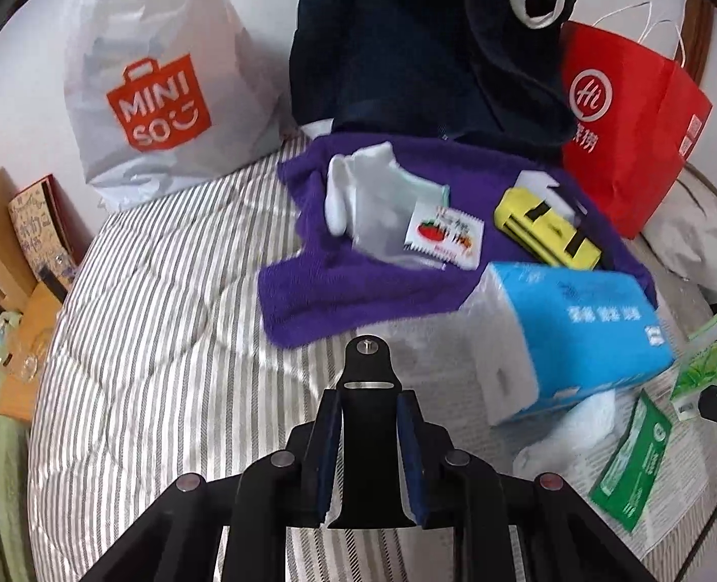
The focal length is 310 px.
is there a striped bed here yes
